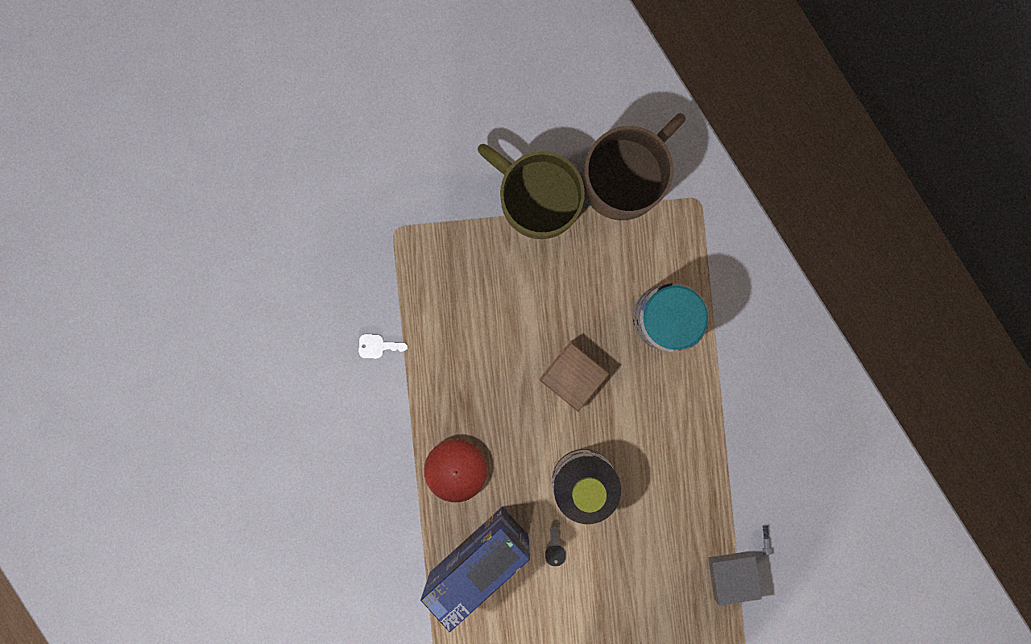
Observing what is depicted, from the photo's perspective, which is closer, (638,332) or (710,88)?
(638,332)

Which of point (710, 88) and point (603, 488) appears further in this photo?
point (710, 88)

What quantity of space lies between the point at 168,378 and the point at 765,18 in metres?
1.01

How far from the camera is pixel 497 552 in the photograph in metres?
1.64

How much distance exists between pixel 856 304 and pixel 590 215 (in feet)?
2.40

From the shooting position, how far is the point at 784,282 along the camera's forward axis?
1.82 meters

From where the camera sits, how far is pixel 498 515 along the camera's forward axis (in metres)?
1.77

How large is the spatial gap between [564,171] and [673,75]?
141 millimetres

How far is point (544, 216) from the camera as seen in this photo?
181.9 centimetres

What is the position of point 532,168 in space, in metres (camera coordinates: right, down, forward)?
(0.016, -0.147, 1.819)

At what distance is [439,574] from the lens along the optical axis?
1719mm

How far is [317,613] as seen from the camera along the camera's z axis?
1825mm

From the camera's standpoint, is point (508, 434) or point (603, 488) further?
point (508, 434)

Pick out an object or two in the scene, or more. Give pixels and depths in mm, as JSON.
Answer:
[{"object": "cube", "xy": [734, 578], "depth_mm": 1784}, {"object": "key", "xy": [377, 346], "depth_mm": 1820}]

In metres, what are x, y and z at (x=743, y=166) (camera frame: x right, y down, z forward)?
(0.293, -0.201, 2.449)

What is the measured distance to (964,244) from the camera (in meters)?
2.38

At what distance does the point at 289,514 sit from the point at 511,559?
28.1 cm

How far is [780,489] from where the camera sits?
1824mm
